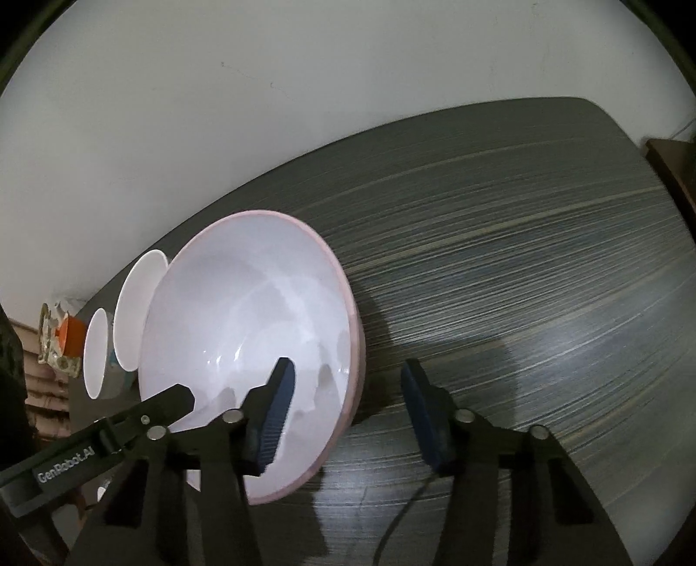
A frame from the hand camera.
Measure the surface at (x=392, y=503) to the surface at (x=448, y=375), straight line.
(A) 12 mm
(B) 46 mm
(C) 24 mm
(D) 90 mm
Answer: D
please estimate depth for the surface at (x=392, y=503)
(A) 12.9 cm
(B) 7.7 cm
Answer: A
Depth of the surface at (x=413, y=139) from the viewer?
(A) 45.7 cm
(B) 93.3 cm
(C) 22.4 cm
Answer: C
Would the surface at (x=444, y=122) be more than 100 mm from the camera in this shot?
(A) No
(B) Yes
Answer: B
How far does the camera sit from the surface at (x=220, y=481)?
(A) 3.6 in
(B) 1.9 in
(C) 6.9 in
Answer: B
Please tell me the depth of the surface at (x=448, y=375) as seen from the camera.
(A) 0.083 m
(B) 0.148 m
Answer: B
